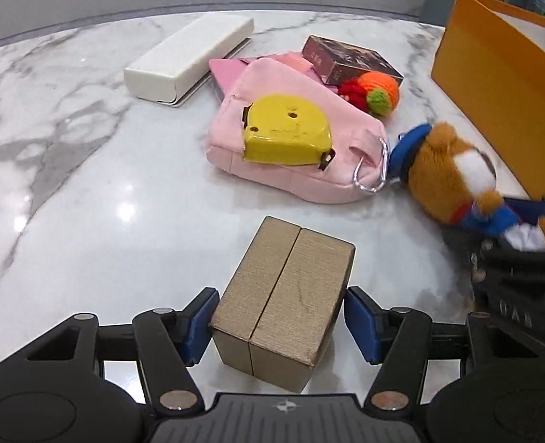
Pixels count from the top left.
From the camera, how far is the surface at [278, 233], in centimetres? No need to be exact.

~15 cm

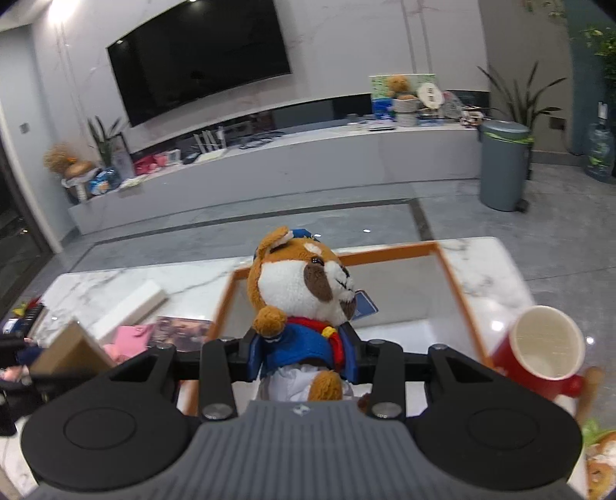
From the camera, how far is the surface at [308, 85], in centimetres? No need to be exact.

~163 cm

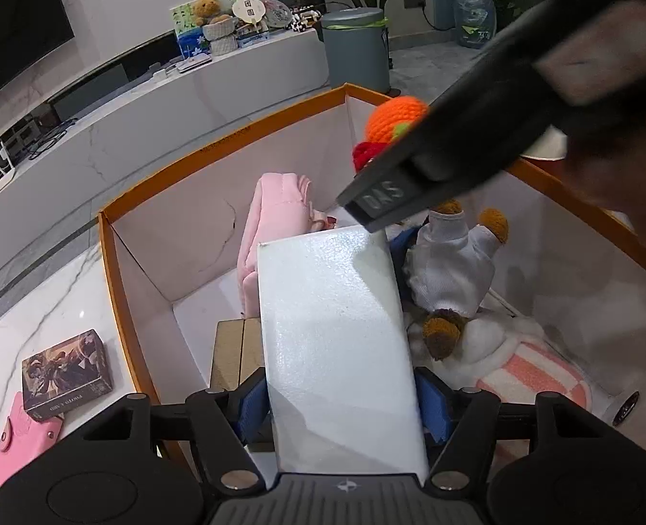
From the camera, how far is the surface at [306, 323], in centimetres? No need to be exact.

~13 cm

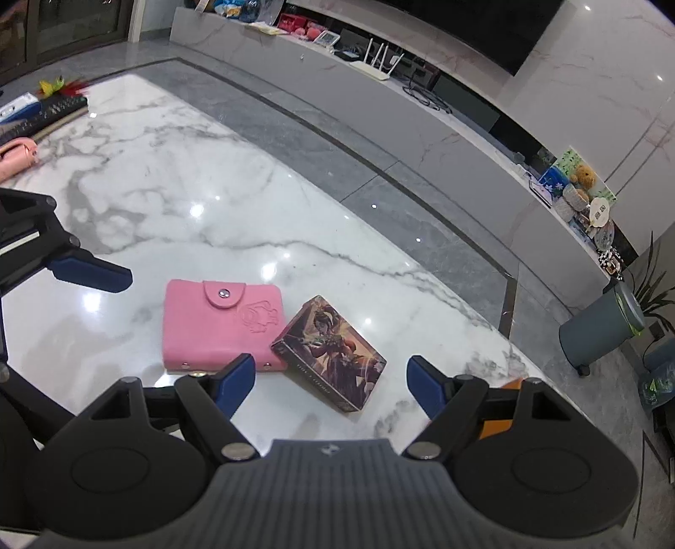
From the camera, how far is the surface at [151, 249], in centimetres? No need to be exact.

~29 cm

